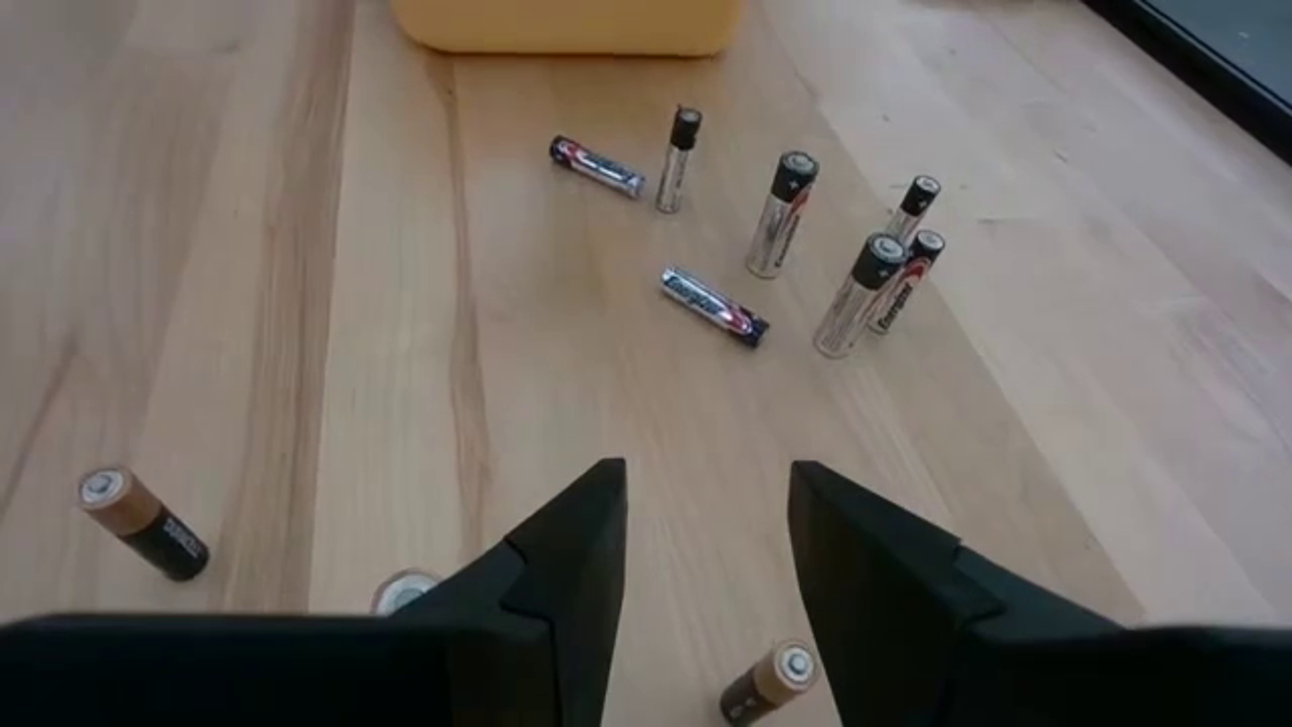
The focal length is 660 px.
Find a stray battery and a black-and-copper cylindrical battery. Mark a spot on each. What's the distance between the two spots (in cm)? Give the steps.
Stray battery: at (576, 158), depth ≈ 27.5 cm
Black-and-copper cylindrical battery: at (114, 495), depth ≈ 12.8 cm
Difference across the image ≈ 13.6 cm
Depth difference = 27.5 - 12.8 = 14.7 cm
Straight-line distance = √(difference across the image² + depth difference²) = √(13.6² + 14.7²) = 20.0 cm
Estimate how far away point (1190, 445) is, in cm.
24.0
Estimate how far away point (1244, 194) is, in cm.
36.2
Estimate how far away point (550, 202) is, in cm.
26.6
